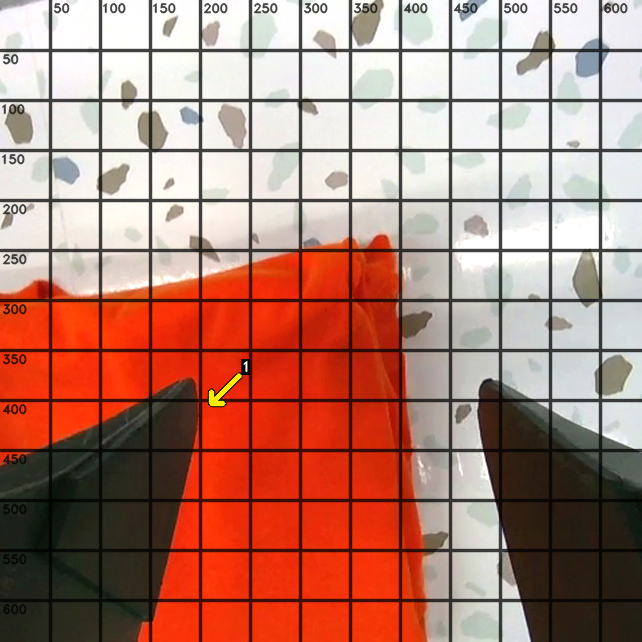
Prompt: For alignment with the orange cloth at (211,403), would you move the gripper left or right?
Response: I'm going with left.

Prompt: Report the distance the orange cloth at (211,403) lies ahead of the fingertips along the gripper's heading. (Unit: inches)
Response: 1.2 inches along the approach axis.

